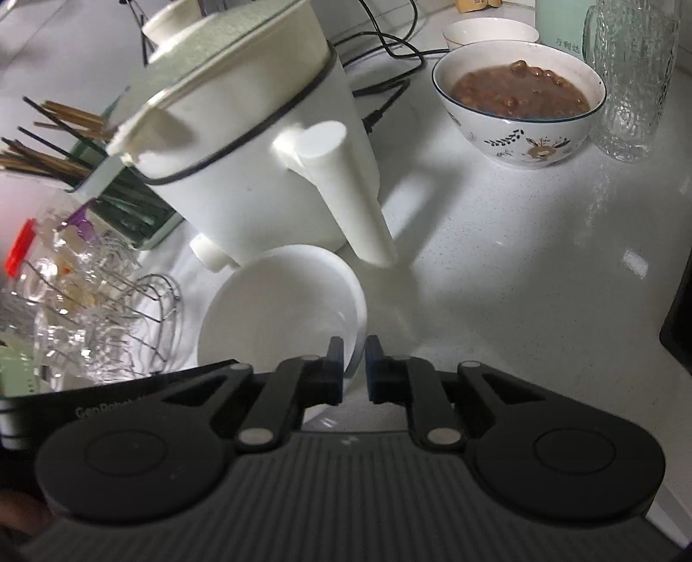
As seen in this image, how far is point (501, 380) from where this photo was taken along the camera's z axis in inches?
3.07

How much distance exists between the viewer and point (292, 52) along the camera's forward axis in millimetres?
143

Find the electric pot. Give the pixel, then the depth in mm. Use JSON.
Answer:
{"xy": [260, 151], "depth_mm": 162}

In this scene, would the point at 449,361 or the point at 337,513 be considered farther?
the point at 449,361

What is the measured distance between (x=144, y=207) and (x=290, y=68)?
292mm

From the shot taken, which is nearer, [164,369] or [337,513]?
[337,513]

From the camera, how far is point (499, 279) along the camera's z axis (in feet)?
0.672

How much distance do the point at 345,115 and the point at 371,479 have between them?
198mm

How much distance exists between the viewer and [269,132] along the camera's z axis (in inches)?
6.19

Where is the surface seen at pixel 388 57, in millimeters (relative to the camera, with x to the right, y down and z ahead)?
(58, -322, 423)

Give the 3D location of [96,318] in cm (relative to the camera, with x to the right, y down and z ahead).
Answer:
(-20.8, 4.5, 19.9)

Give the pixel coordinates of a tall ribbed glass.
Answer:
(631, 78)

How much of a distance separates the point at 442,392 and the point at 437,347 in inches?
5.08

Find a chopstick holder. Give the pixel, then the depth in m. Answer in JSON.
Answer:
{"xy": [86, 146], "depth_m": 0.258}

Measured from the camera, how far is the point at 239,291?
0.607ft

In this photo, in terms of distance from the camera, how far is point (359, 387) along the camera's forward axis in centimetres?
19.4

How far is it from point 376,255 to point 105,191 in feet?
1.044

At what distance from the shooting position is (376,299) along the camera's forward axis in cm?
23.0

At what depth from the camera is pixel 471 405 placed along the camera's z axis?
2.92 inches

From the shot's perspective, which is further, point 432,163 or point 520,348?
point 432,163
